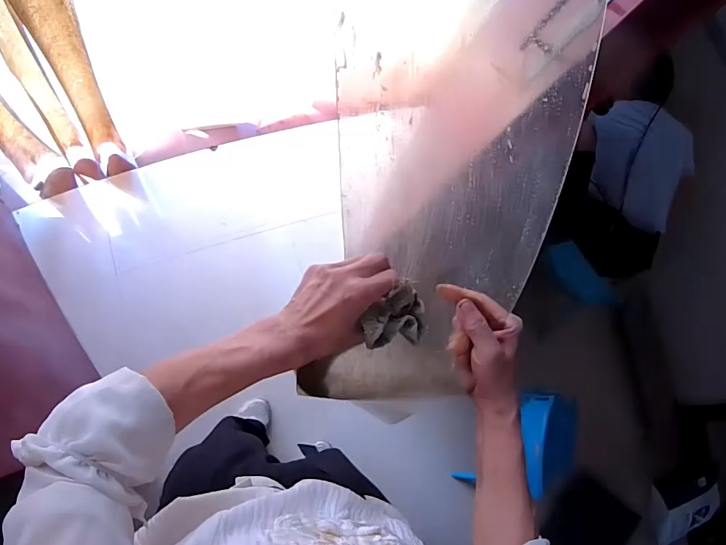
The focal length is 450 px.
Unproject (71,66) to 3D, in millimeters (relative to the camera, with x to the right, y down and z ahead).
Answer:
(-776, -548, 926)

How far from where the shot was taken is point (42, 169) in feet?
4.166

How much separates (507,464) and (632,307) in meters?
1.414

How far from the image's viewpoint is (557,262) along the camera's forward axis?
136.6 centimetres

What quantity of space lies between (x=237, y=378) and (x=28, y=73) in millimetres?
1053

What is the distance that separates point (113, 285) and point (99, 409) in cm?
122.4

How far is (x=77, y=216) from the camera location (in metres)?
1.445

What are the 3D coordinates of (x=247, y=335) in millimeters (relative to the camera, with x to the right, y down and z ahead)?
(-103, 56, 390)

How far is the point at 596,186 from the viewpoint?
129.5 centimetres

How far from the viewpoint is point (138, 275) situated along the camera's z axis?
1.374 meters

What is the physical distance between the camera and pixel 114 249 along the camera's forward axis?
4.502 feet

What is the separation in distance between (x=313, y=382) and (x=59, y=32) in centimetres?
99.4

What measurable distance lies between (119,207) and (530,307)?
154.7 cm

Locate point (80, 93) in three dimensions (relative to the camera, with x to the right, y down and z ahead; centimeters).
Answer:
(-81.1, -51.2, 103.5)

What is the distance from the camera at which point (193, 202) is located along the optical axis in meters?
1.472

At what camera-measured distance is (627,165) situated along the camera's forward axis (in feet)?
4.027

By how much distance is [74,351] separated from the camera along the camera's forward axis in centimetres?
104.8

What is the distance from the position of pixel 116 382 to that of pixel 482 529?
366 mm
